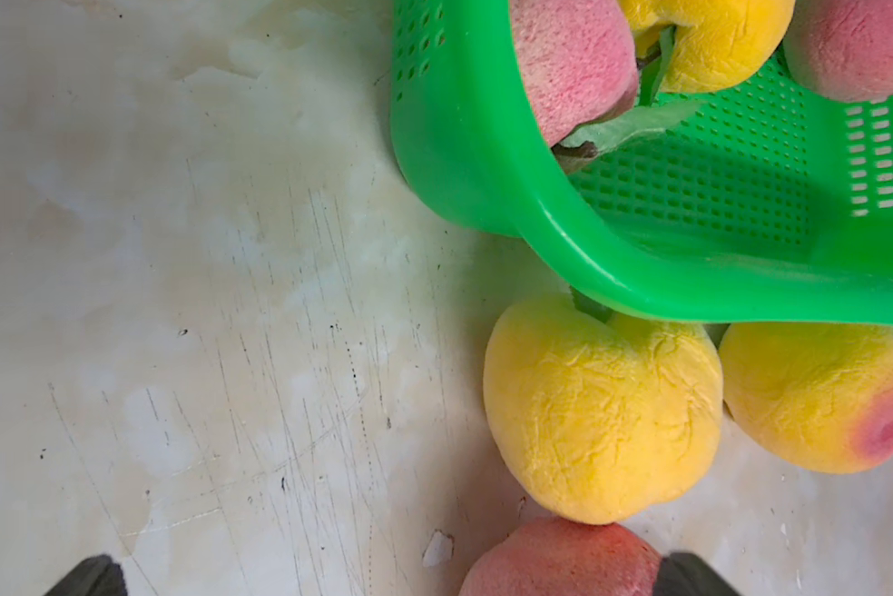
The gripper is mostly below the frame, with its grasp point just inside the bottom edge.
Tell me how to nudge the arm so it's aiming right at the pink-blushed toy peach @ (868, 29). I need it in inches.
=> right: 9.6 inches and up: 1.7 inches
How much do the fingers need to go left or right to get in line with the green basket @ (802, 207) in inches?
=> right: 9.7 inches
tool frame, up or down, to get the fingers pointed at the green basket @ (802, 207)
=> down
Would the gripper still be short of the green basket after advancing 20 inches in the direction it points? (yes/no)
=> no
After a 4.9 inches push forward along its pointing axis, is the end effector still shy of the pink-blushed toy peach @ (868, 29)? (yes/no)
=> yes
